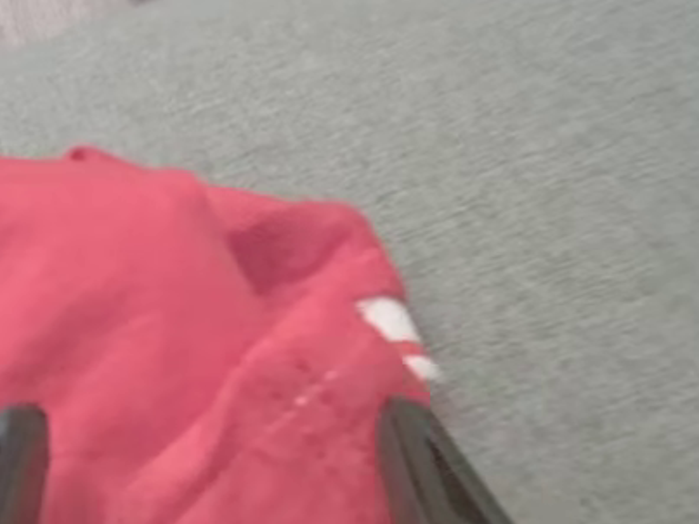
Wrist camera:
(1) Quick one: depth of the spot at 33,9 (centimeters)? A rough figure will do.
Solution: It's about 89 cm away.
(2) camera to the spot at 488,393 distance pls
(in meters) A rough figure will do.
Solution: 0.16 m, roughly.
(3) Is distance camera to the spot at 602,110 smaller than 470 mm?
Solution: yep
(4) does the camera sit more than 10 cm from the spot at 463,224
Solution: yep
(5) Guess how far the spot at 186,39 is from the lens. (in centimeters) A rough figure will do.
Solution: It's about 24 cm away.
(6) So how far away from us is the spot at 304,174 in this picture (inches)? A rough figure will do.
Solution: The camera is 8 in from the spot at 304,174.
